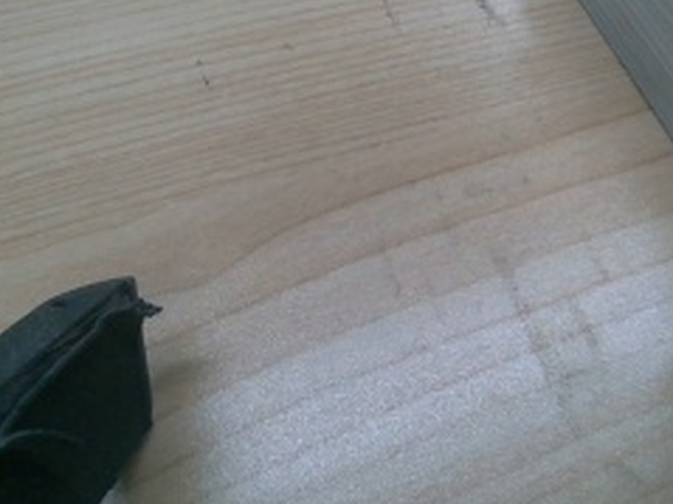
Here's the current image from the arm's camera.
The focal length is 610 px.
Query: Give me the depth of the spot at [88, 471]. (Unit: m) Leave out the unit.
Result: 0.074
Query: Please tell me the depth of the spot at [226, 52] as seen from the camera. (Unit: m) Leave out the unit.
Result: 0.135
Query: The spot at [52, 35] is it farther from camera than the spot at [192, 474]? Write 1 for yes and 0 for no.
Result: 1
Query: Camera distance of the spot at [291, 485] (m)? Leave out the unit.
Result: 0.093
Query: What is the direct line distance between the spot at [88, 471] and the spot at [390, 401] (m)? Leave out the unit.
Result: 0.045
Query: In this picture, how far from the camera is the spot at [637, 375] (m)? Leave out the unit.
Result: 0.096
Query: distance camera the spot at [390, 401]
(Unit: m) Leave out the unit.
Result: 0.097
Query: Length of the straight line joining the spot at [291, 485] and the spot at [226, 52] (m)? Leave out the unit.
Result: 0.091
